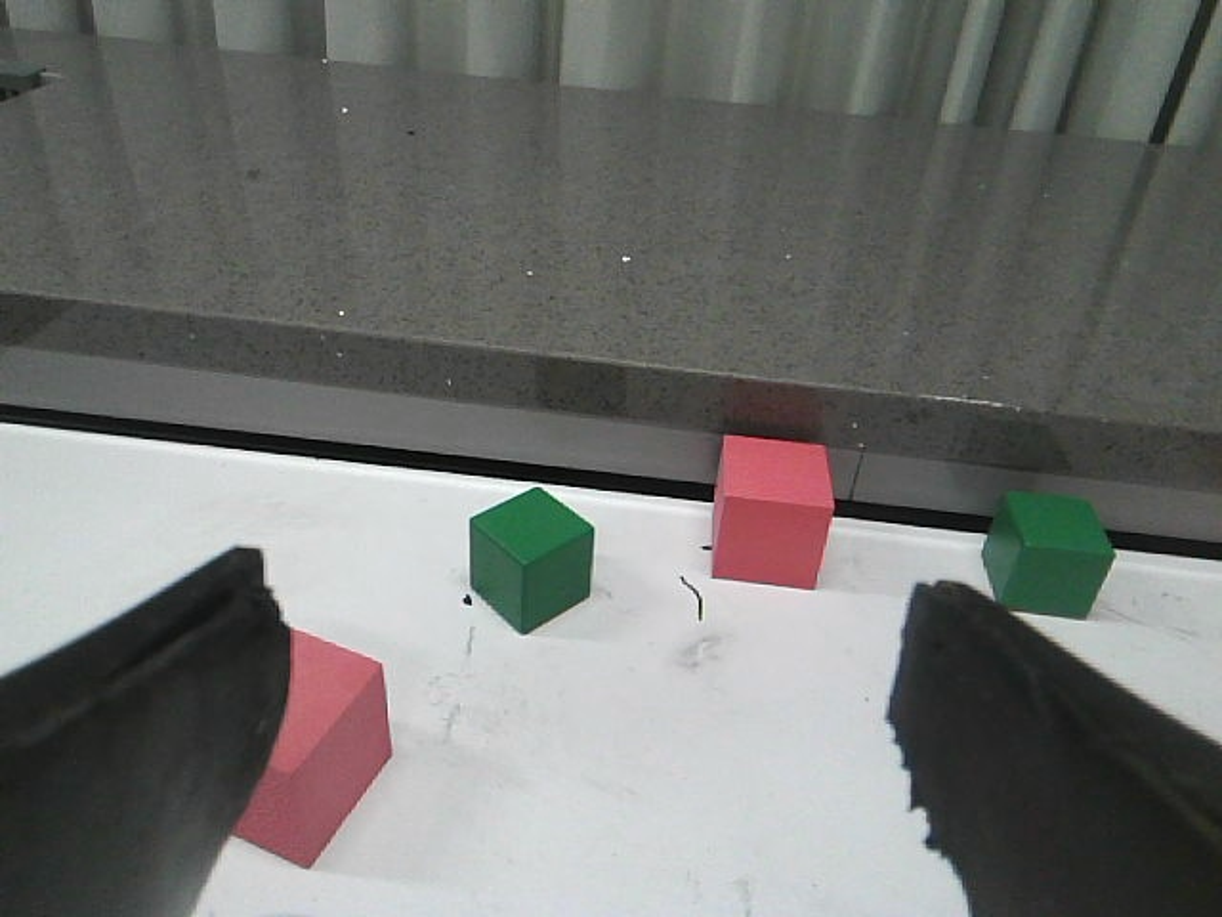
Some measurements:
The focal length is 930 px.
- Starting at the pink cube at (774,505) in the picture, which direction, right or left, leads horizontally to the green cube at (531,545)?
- left
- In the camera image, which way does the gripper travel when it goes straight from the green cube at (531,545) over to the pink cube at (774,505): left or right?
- right
